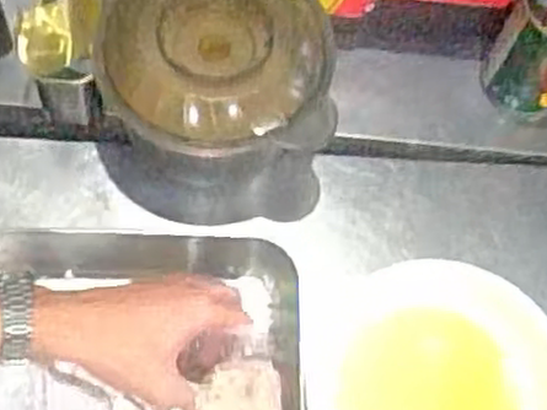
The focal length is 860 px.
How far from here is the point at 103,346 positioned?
0.514 metres

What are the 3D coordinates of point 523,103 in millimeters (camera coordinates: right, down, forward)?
(212, -86, 759)

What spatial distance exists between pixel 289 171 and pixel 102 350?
0.864ft

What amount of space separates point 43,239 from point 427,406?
0.305 m

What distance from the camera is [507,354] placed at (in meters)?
0.595

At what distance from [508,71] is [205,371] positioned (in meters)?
0.344

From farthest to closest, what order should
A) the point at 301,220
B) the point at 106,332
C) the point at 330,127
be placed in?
the point at 301,220 > the point at 330,127 > the point at 106,332

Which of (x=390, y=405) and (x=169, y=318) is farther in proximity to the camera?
(x=390, y=405)

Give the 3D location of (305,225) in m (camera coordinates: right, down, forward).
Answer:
(0.026, 0.017, 0.713)

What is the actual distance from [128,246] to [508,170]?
1.074ft

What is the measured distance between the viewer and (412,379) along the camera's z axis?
0.621 meters

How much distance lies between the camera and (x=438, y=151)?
75.2 centimetres

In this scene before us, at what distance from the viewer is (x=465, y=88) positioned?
76.5 cm

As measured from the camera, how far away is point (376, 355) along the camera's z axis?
63.4 centimetres

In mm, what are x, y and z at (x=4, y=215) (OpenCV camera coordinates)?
(-219, 8, 690)

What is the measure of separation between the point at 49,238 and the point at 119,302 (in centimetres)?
13.8

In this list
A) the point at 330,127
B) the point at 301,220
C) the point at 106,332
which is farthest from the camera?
the point at 301,220

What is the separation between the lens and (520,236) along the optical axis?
0.732m

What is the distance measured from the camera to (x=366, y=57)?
0.763 m

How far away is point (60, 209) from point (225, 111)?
0.169 metres

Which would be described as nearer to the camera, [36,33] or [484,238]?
[36,33]

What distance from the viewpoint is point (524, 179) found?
748 mm
